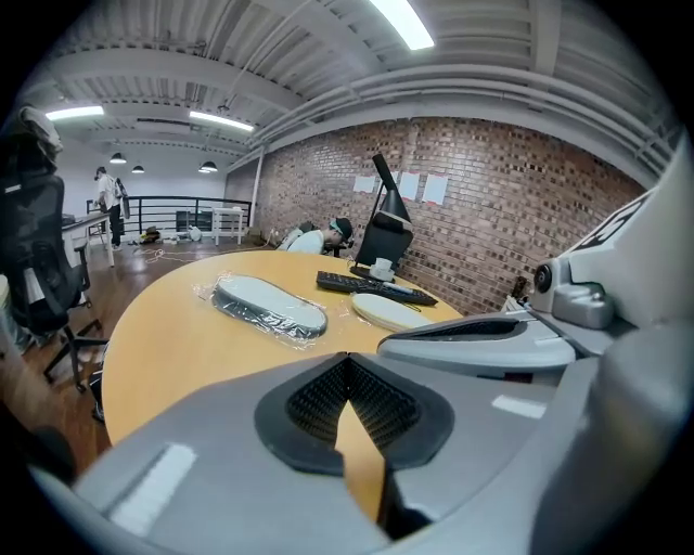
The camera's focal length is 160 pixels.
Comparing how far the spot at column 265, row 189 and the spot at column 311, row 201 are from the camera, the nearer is the spot at column 311, row 201.
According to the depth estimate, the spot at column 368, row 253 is 160 cm from the camera.
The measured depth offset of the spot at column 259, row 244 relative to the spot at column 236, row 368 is 345 cm.
